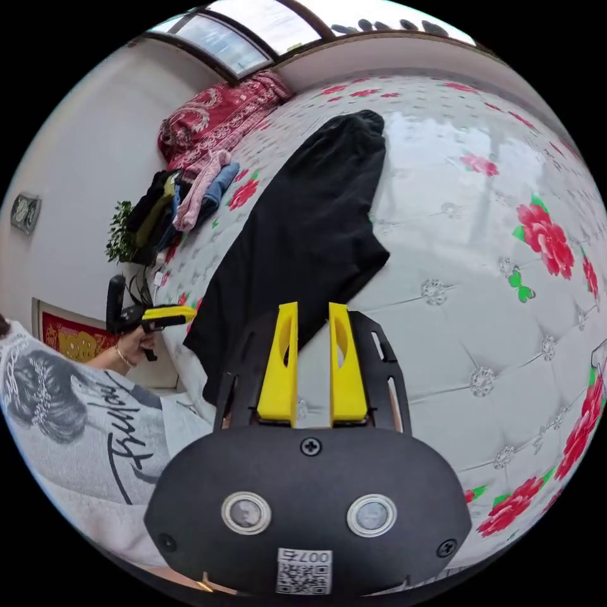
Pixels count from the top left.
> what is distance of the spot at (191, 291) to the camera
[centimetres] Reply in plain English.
Relative to the camera, the spot at (191, 291) sits at a depth of 55.5 centimetres.
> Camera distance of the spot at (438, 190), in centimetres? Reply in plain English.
From the viewpoint of this photo, the spot at (438, 190) is 23.0 centimetres away.
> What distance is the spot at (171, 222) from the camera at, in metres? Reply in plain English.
The spot at (171, 222) sits 0.720 metres from the camera.
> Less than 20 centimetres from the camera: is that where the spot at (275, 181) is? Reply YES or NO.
NO
